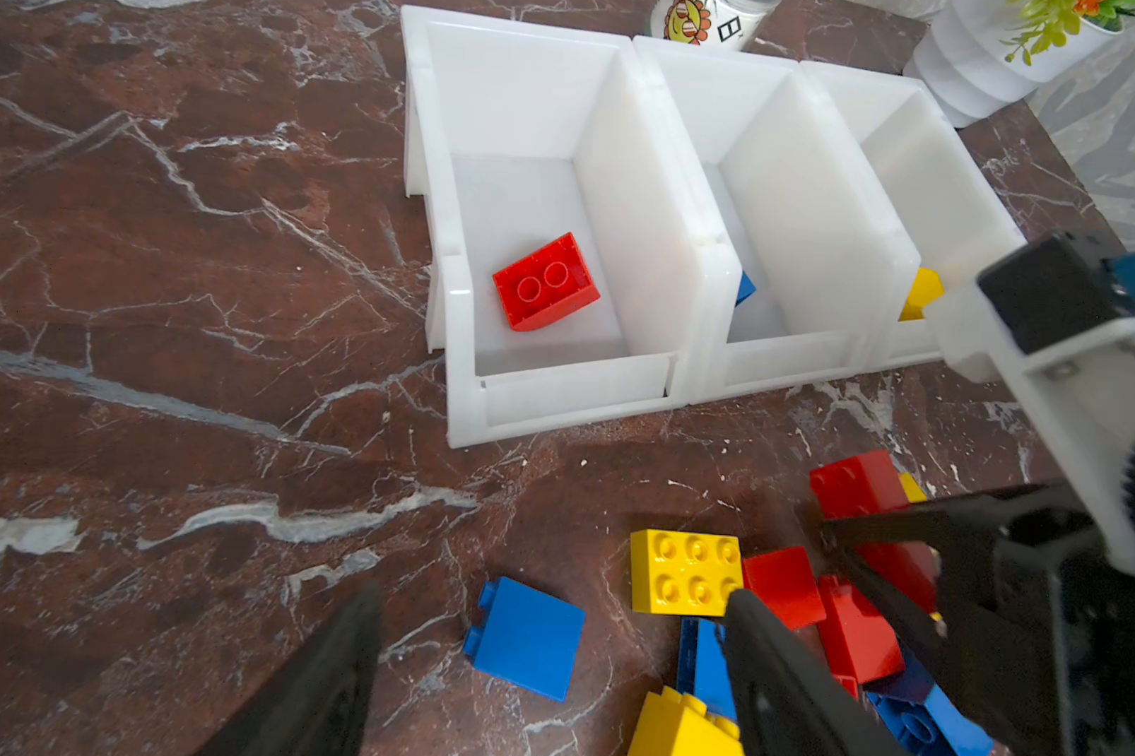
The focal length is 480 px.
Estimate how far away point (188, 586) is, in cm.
17.8
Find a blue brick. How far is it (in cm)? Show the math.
Position in the image: (522, 646)
Edges: (485, 621), (574, 656)
Size in the image = √((574 - 485)² + (656 - 621)²) = 96 px
Physical size ≈ 3.9 cm
Depth = focal length · physical size / size in the image = 480 · 3.9 / 96 = 19.5 cm
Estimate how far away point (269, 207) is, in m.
0.246
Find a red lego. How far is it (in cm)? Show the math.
Position in the image: (546, 287)
Edges: (503, 308), (585, 264)
Size in the image = √((585 - 503)² + (308 - 264)²) = 93 px
Physical size ≈ 4.8 cm
Depth = focal length · physical size / size in the image = 480 · 4.8 / 93 = 24.8 cm
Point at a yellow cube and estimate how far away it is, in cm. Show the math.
Position in the image: (687, 567)
Edges: (631, 570), (742, 576)
Size in the image = √((742 - 631)² + (576 - 570)²) = 111 px
Physical size ≈ 5.2 cm
Depth = focal length · physical size / size in the image = 480 · 5.2 / 111 = 22.5 cm
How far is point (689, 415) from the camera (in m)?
0.270
